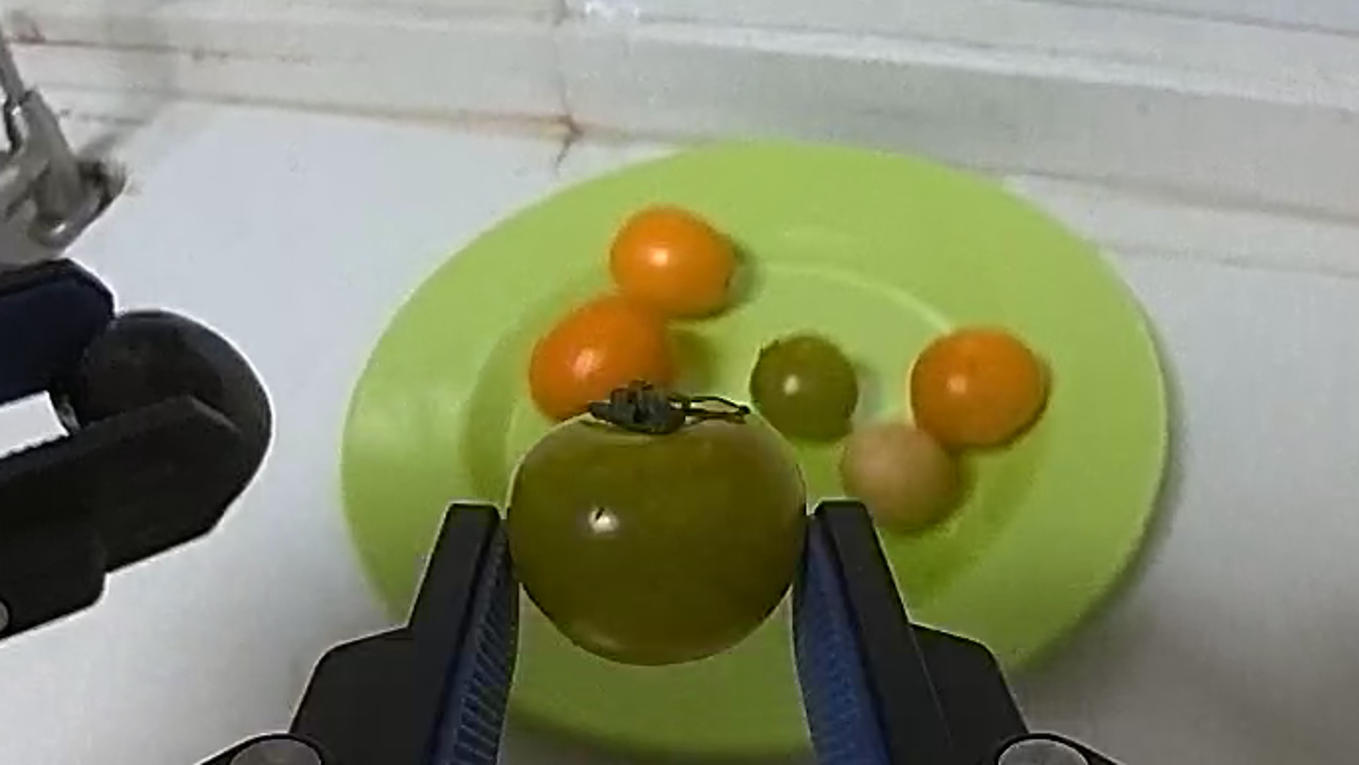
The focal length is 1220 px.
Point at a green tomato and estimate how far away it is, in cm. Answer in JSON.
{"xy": [652, 524], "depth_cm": 10.7}
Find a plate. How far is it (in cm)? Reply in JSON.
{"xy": [872, 254], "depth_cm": 36.6}
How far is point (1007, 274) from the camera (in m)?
0.34
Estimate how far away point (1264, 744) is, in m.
0.23
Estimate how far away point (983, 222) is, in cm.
35.8
